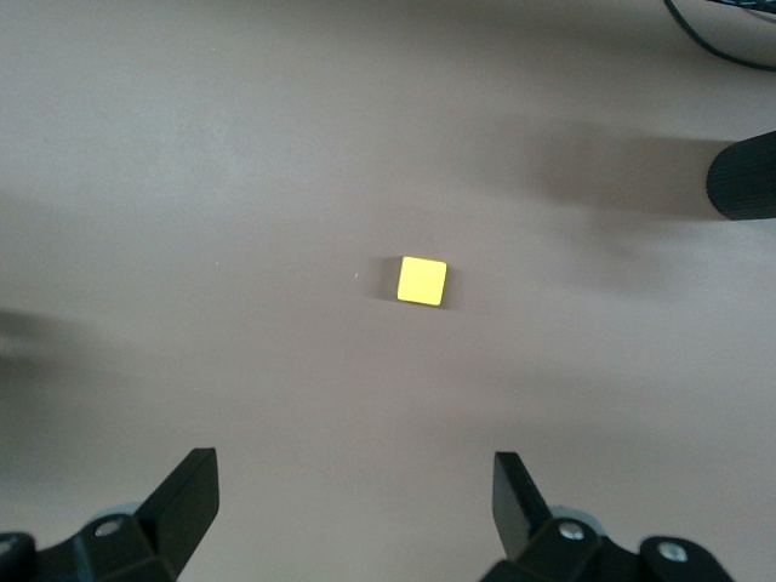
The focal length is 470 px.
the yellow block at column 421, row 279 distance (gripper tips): 38 centimetres
